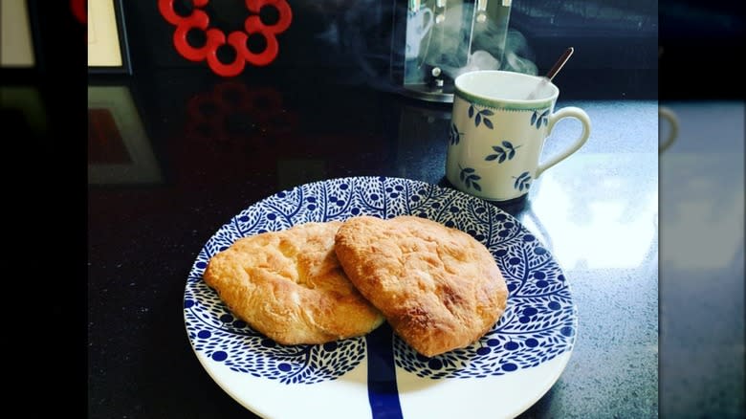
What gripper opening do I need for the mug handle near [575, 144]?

1.2 inches.

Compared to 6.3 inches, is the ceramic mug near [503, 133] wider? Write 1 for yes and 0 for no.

0

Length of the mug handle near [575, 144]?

2.4 inches.

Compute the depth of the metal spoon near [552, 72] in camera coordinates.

20.3 inches.

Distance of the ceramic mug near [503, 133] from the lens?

19.8 inches.

